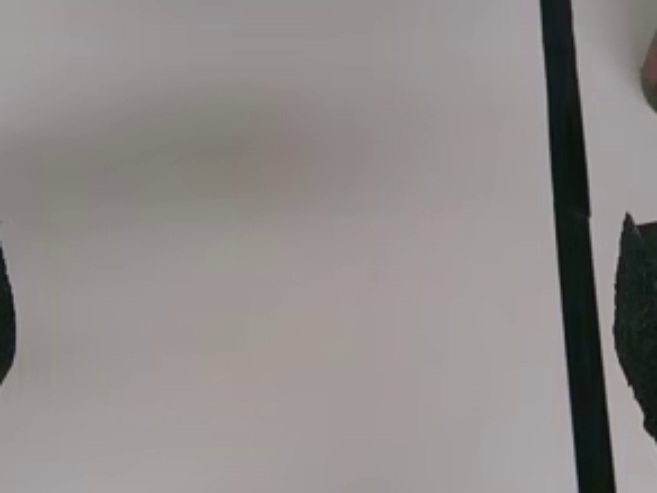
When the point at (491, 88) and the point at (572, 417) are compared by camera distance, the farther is the point at (491, 88).
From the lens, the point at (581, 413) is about 43 centimeters away.
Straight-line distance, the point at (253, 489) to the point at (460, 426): 10 centimeters.
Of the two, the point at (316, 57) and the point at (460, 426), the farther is the point at (316, 57).
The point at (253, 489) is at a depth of 42 centimeters.
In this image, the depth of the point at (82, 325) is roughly 46 centimeters.
